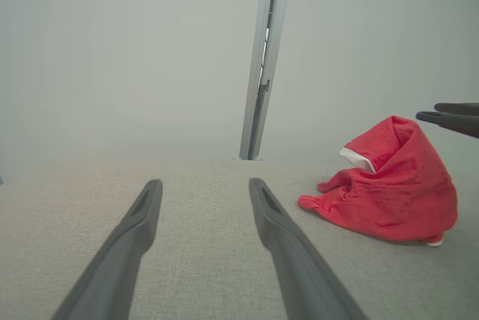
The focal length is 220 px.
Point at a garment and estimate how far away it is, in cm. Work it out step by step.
Pixel: (386, 190)
Edges: (360, 232), (433, 147)
Size in pixels = √((433 - 360)² + (232 - 147)²) = 112 px
Real size ≈ 13.4 cm
Depth = focal length · real size / size in pixels = 220 · 13.4 / 112 = 26.3 cm
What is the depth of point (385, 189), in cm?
25.7
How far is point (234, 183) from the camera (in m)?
0.375
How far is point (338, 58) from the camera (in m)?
0.619
